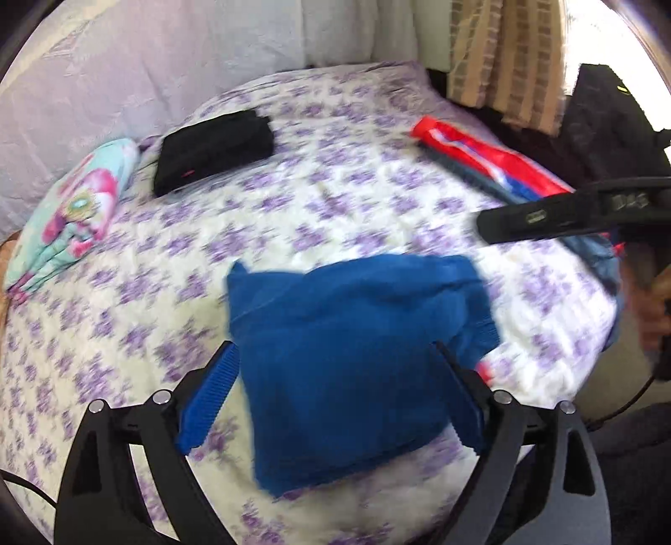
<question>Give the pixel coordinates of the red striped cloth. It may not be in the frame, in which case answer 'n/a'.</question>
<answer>(482, 155)</answer>
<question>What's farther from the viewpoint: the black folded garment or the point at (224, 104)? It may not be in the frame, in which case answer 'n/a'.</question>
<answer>the point at (224, 104)</answer>
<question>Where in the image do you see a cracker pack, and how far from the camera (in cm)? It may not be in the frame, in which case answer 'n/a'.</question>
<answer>n/a</answer>
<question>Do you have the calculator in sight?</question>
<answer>nope</answer>
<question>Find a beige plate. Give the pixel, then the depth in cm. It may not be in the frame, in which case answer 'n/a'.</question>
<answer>n/a</answer>
